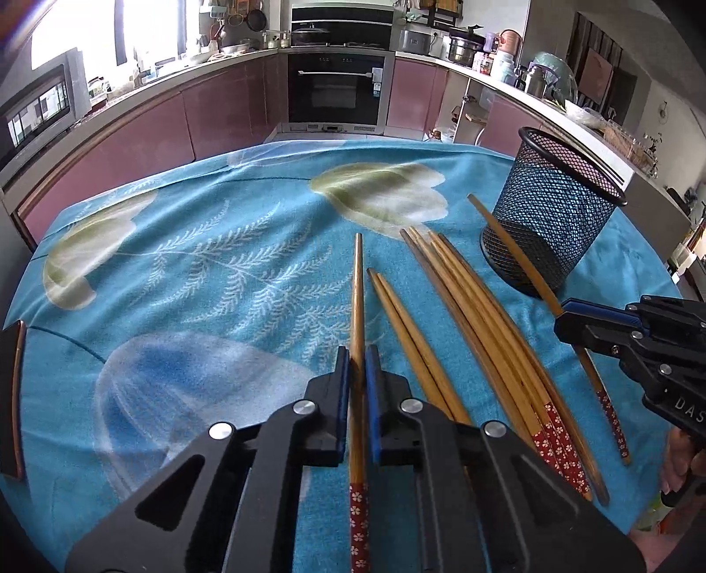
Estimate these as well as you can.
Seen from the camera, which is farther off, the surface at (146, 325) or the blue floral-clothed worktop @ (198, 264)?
the blue floral-clothed worktop @ (198, 264)

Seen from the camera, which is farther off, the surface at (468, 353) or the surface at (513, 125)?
the surface at (513, 125)

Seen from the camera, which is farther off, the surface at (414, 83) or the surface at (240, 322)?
the surface at (414, 83)

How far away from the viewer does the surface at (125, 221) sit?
18 centimetres

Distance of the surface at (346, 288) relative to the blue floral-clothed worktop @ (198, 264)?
10 centimetres

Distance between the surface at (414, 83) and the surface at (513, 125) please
132 centimetres

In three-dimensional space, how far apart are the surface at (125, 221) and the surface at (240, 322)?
18 centimetres

